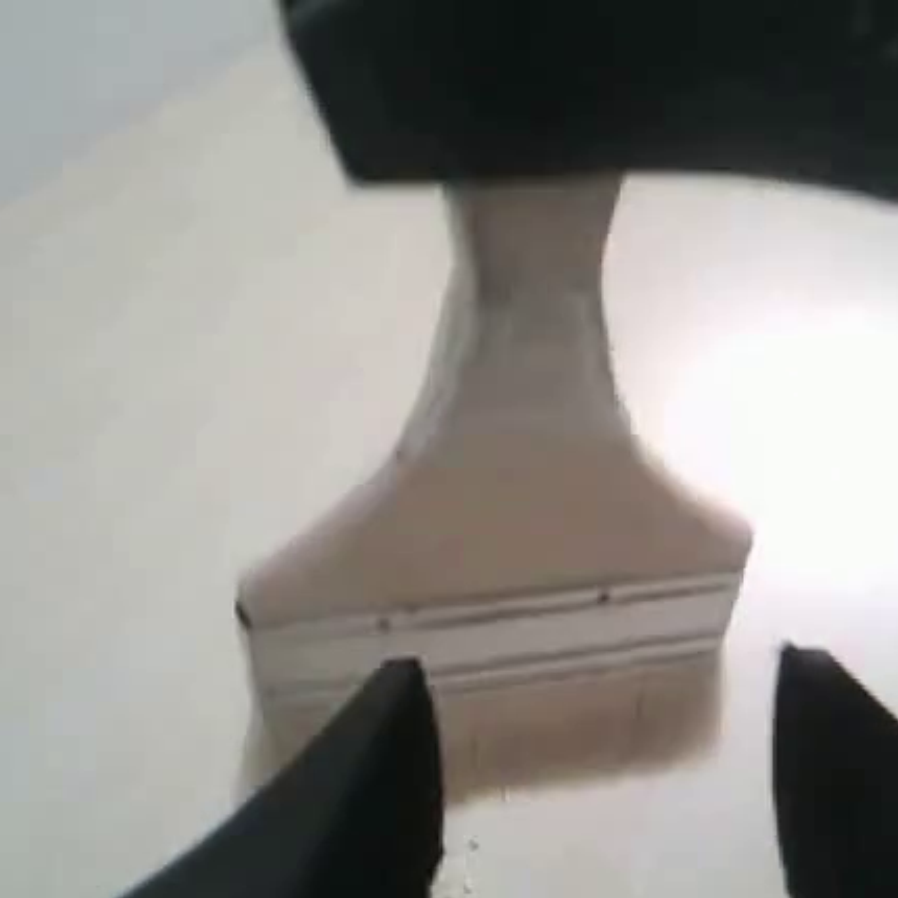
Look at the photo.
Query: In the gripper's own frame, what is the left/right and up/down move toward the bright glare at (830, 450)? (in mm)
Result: Go 103 millimetres right and 87 millimetres down.
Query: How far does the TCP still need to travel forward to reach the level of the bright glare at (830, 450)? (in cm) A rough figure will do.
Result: Roughly 33 centimetres.
